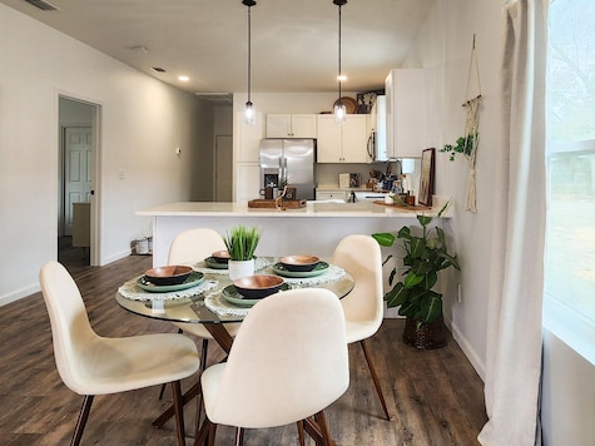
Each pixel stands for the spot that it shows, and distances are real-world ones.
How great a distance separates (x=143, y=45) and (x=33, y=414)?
4102mm

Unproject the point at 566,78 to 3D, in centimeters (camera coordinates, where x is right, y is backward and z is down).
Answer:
(105, -176, -57)

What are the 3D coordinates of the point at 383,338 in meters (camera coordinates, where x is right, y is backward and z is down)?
(0.61, -3.14, 0.83)

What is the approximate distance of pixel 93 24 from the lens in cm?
412

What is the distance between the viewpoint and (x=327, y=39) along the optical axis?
457 centimetres

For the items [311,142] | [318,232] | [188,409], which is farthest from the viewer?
[311,142]

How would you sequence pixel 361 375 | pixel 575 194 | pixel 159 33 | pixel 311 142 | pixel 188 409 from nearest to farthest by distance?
pixel 575 194 → pixel 188 409 → pixel 361 375 → pixel 159 33 → pixel 311 142

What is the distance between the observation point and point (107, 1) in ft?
11.8

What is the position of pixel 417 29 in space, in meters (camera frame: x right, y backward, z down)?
(1.17, -4.32, -1.90)

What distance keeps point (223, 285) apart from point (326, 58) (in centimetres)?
417

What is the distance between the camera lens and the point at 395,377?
2.50 m

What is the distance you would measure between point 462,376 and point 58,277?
7.19ft

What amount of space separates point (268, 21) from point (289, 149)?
8.92 feet

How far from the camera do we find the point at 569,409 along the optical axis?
5.22ft

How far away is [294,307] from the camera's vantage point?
3.86 feet

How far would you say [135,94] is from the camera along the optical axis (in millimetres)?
5930

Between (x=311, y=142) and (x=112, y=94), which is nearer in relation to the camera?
(x=112, y=94)

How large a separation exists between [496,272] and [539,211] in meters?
0.36

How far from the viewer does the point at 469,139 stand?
8.82 feet

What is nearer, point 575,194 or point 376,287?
point 575,194

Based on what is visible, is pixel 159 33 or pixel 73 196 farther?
pixel 73 196

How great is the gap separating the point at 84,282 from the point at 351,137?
174 inches

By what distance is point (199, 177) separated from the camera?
8626 millimetres
